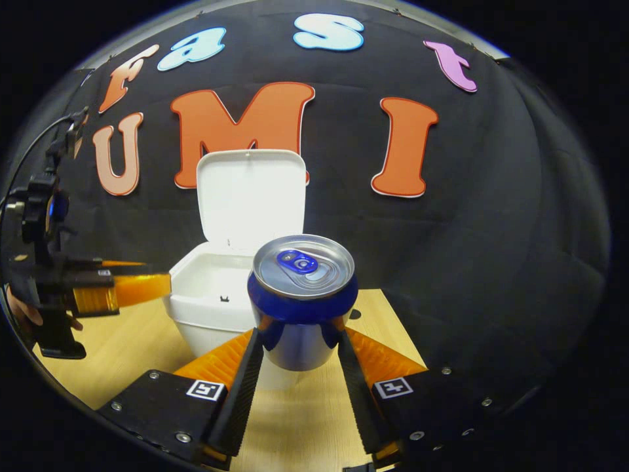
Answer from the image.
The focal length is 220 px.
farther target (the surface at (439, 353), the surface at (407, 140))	surface at (439, 353)
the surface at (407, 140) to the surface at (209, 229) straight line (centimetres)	48.5
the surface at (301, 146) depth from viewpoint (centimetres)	41.9
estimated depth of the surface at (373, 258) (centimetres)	59.9
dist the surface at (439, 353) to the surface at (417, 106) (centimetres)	83.8
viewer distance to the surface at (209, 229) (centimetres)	35.2
